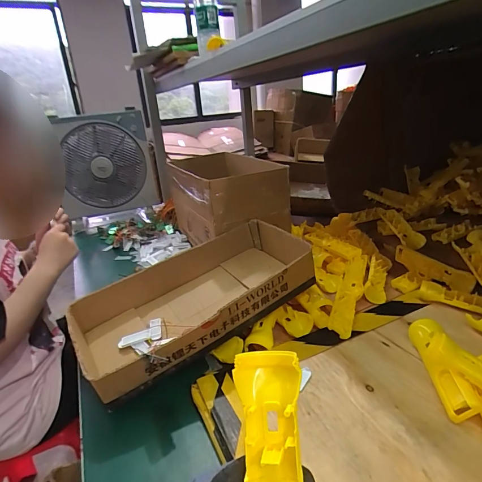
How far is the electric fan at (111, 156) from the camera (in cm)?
129.6
